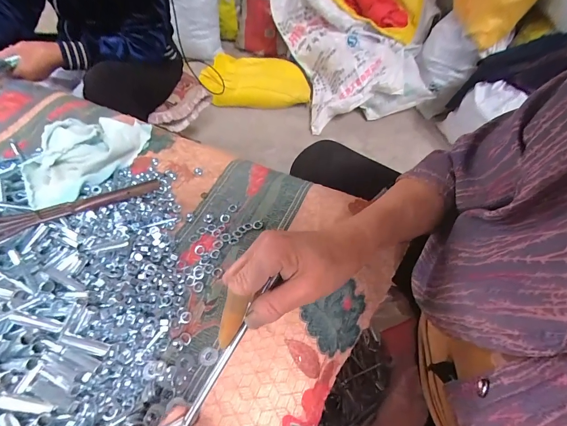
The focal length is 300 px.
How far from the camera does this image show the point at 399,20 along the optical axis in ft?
5.901

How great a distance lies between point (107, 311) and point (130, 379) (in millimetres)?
72

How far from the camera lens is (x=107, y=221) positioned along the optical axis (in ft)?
1.262

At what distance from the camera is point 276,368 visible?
30.2 centimetres

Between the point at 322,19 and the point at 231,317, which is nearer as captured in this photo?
the point at 231,317

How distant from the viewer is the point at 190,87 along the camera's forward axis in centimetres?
103.5

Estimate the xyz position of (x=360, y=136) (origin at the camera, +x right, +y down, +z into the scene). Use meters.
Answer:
(0.355, -0.354, 1.385)

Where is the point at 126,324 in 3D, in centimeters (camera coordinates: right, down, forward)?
(-16.2, 11.5, 31.1)

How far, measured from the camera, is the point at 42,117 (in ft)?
1.839

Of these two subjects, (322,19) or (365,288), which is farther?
(322,19)

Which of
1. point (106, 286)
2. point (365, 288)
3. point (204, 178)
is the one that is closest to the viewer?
point (106, 286)

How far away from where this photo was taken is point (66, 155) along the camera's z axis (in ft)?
1.371

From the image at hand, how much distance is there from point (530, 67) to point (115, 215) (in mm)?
1440

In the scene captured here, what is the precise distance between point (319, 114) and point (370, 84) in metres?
0.303

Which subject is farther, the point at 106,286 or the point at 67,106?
the point at 67,106

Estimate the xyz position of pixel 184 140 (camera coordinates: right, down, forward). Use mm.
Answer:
(-173, -126, 525)

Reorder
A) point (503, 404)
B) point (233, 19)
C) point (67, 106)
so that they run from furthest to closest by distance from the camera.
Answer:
point (233, 19), point (67, 106), point (503, 404)

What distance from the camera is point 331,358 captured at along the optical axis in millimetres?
336

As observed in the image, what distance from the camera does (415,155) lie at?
4.138 feet

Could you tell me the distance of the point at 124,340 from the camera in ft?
0.996

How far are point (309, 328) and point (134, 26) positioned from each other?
32.13 inches

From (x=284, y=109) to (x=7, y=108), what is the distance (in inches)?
43.67

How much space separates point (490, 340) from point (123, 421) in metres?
0.324
